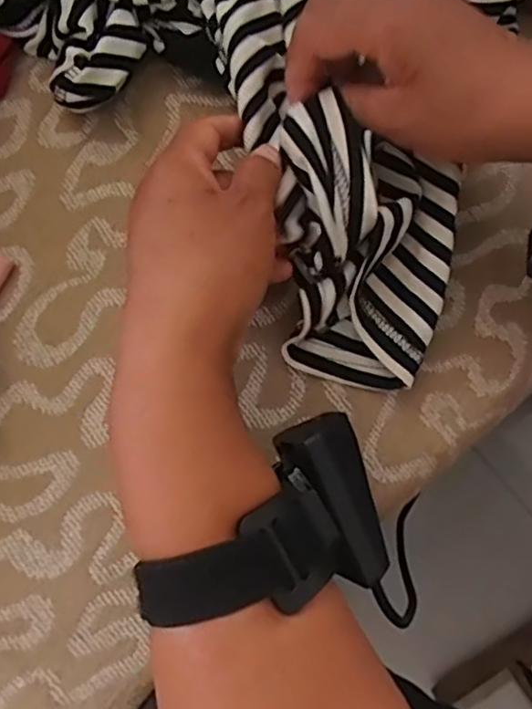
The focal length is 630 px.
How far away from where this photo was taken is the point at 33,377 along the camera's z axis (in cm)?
34.5

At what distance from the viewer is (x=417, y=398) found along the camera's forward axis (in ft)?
1.143

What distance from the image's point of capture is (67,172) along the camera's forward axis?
1.199ft

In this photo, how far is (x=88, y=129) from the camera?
0.370 metres

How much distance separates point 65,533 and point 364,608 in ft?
1.720

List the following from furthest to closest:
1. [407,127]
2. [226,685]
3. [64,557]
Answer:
[64,557] → [407,127] → [226,685]

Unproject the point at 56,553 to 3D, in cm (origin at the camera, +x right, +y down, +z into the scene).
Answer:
(-10.3, 9.7, 32.8)

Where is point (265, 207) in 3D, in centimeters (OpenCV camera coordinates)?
(0.0, -6.3, 26.6)

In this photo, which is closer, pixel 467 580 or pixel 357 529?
pixel 357 529

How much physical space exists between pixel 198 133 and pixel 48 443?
0.572 feet

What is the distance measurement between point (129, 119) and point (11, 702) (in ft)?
1.019

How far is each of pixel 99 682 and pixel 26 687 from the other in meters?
0.034

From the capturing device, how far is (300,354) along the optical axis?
33.7 cm

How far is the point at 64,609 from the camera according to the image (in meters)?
0.327

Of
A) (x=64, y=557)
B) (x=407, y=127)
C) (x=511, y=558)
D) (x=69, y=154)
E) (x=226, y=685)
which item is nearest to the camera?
(x=226, y=685)

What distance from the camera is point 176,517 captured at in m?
0.222

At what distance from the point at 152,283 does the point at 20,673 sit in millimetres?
213

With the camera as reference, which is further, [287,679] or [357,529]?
[357,529]

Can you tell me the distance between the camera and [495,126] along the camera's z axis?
257 millimetres

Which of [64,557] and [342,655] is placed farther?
[64,557]

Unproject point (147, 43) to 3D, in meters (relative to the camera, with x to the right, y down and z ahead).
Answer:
(-0.068, -0.180, 0.358)

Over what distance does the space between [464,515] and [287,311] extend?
0.553 meters

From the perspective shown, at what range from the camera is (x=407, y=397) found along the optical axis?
34.8cm
